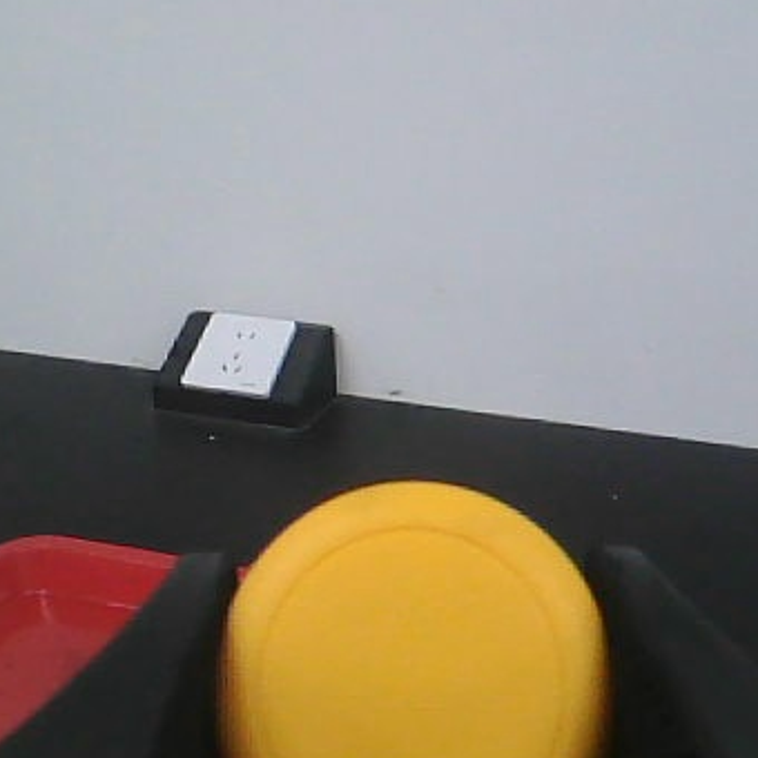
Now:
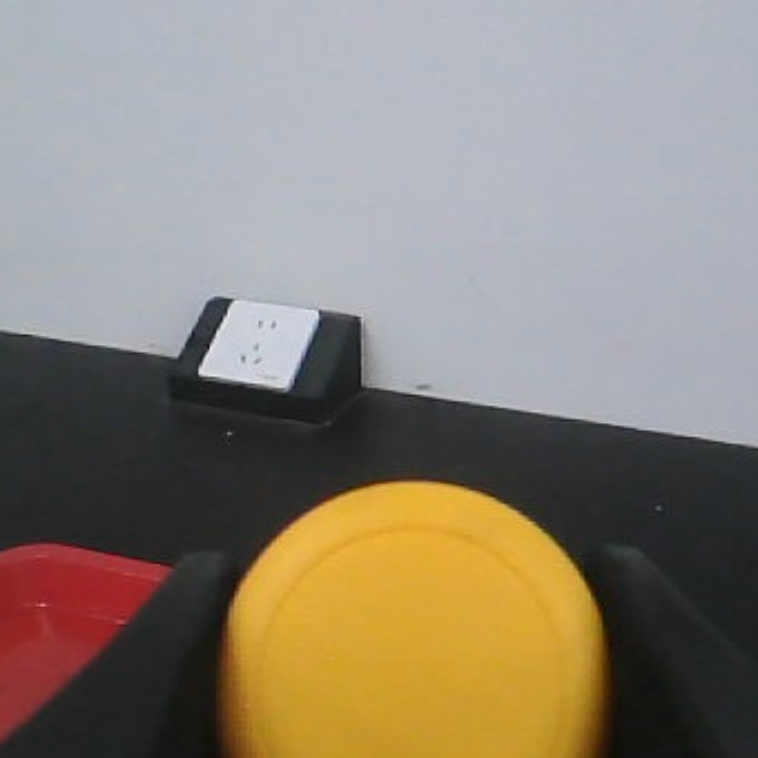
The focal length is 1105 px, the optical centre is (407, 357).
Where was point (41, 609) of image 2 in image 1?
[42, 596]
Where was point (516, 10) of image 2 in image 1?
[476, 38]
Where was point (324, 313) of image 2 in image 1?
[300, 324]
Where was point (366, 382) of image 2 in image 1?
[341, 389]
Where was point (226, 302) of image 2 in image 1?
[206, 315]
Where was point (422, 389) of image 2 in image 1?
[394, 394]
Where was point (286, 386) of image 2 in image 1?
[265, 393]
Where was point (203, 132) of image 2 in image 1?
[184, 155]
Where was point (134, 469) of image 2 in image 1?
[123, 471]
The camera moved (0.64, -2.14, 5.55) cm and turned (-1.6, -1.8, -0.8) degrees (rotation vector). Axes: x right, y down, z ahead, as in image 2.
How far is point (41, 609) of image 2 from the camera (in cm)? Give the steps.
Match in image 1: (42, 596)
Lens distortion: small
Corrected for the turn = (42, 596) rotated by (1.6, 1.8, 0.8) degrees = (79, 557)
Parallax in y = 557 - 609 = -52 px
Pixels from centre = 557 - 357 = 200 px
Depth = (focal length * move down - pixels from centre * move ahead) / parallax = (1105 * (-2.14) - 200 * 5.55) / (-52) = (-2364.7 - 1110) / (-52) = -3474.7 / (-52) = 66.8 cm
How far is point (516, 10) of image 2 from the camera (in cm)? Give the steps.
Match in image 1: (476, 38)
Lens distortion: small
Corrected for the turn = (476, 38) rotated by (1.6, 1.8, 0.8) degrees = (516, 5)
Parallax in y = 5 - 10 = -5 px, too small to triangulate
Depth by eye ≈ 83.0 cm
